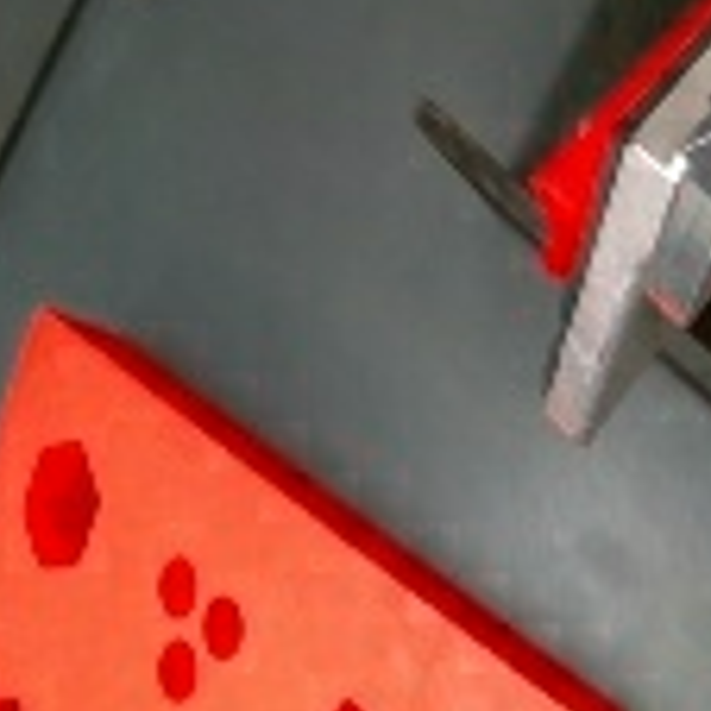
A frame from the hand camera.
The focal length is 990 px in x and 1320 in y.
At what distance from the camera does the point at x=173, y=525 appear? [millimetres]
329 millimetres.

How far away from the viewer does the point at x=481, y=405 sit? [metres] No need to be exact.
0.34 metres.

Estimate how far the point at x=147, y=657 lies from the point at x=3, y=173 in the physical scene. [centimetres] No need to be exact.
21 centimetres.

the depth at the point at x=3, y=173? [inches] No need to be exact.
18 inches.

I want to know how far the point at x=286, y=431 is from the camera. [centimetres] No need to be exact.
37 centimetres.

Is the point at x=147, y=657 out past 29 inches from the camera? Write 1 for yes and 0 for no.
0

